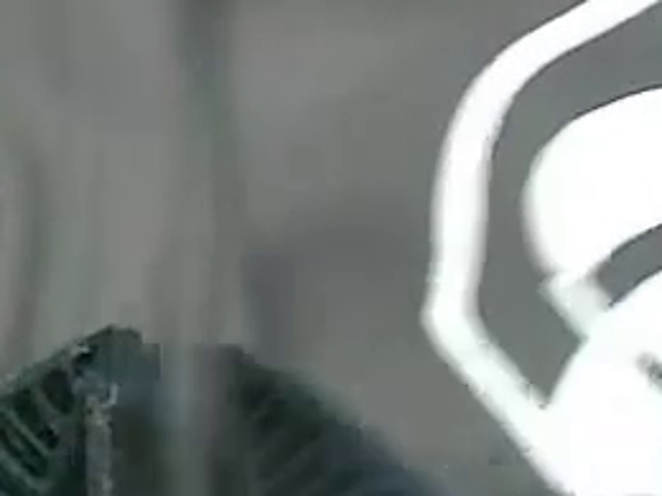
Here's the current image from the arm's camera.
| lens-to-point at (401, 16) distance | 163 mm. |
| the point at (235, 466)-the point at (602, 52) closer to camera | The point at (235, 466). |
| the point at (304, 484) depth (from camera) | 108 mm. |
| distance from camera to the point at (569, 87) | 170 mm. |
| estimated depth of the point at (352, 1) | 161 mm. |
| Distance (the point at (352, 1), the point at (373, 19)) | 4 mm. |
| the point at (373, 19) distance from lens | 162 mm. |
